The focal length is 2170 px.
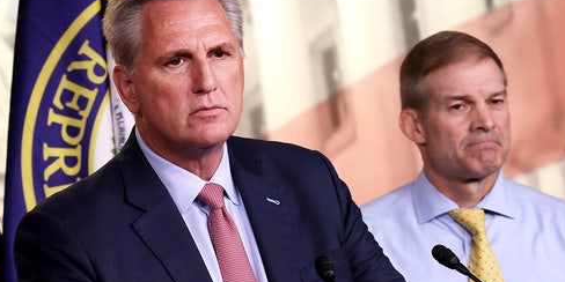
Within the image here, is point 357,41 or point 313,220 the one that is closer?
point 313,220

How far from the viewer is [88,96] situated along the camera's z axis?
6.74 m

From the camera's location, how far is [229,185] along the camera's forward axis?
400cm

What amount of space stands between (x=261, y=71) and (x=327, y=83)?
281mm

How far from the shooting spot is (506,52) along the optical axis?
8655mm

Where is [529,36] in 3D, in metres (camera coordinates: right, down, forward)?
(0.99, -0.42, 8.70)

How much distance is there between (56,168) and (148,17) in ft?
9.36

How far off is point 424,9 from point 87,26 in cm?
202

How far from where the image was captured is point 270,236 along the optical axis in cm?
387

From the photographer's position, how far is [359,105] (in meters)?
8.26

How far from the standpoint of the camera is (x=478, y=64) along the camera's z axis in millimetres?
6304

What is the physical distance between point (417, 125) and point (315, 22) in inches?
68.1

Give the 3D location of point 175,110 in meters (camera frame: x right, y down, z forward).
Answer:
(-0.19, -0.05, 3.78)

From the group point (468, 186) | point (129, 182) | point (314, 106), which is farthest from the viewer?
point (314, 106)

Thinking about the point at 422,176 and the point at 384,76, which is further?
the point at 384,76

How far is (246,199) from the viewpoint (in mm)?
3960

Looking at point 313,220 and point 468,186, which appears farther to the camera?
point 468,186

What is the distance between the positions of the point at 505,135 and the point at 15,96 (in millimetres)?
1541

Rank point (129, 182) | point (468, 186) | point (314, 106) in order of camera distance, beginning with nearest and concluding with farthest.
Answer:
point (129, 182), point (468, 186), point (314, 106)

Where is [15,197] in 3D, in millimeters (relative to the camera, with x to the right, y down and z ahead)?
(-805, 169, 6551)

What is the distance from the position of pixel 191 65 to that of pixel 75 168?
9.74 ft

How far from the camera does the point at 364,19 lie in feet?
27.2

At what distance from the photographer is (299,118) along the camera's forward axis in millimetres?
8140
